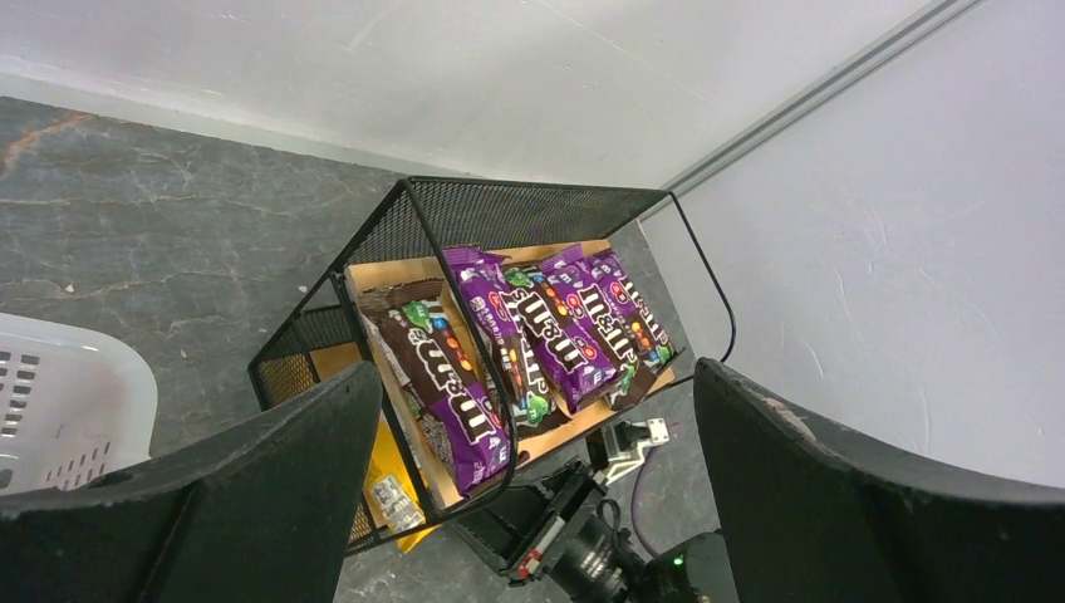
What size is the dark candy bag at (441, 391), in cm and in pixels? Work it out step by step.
True span ≈ 11.8 cm
Endpoints: (397, 286), (480, 483)
Apparent span = sqrt((480 - 397)^2 + (483 - 286)^2) = 214 px
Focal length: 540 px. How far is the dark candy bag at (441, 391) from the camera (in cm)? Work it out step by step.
Distance from the camera = focal length * true span / apparent span = 540 * 11.8 / 214 = 29.8 cm
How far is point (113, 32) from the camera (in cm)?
40.0
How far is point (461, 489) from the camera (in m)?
0.279
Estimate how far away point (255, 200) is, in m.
0.481
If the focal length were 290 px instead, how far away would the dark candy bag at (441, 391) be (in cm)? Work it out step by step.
Distance from the camera = focal length * true span / apparent span = 290 * 11.8 / 214 = 16.0 cm
